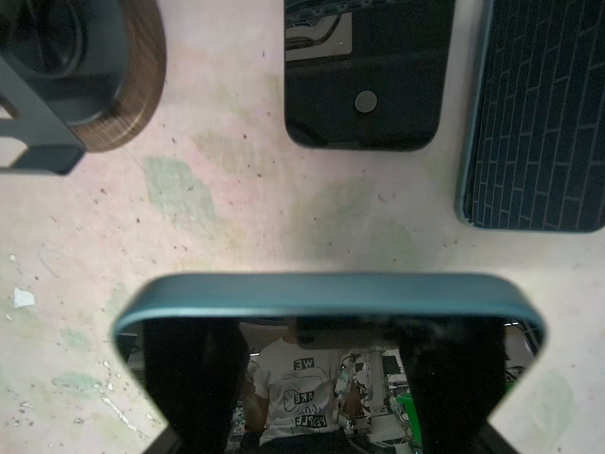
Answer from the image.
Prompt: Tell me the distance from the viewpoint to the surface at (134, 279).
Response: 160 mm

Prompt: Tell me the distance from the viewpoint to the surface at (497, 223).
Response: 121 mm

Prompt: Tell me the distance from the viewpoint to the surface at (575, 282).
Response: 125 mm

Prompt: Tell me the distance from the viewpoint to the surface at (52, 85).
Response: 129 mm

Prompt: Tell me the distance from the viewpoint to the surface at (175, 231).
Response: 150 mm

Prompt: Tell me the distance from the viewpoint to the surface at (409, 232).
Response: 132 mm

